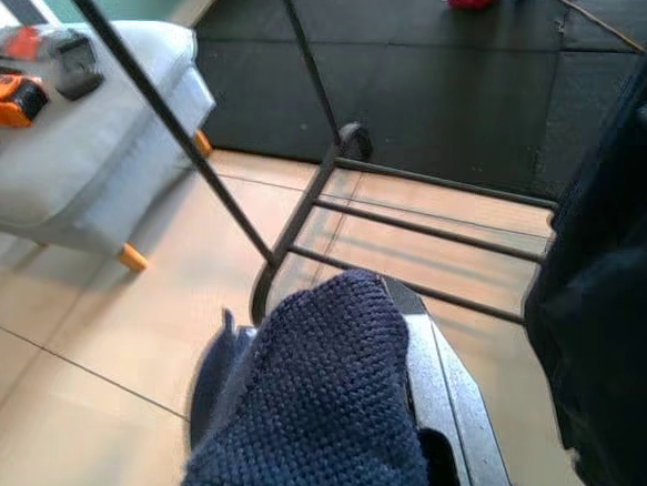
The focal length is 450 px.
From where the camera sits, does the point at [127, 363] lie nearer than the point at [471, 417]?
No.
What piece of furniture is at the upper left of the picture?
a pale upholstered seat
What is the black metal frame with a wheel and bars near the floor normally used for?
hanging clothes
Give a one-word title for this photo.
Indoors
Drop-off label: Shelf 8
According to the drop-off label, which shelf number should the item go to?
Shelf 8
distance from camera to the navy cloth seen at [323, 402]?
Roughly 2.4 in.
